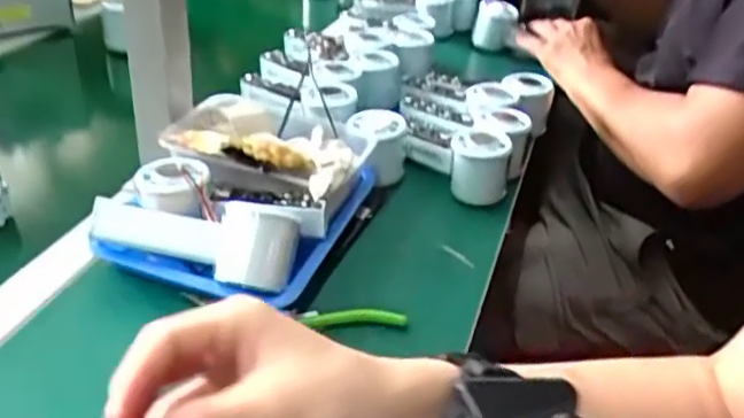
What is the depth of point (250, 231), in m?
0.53
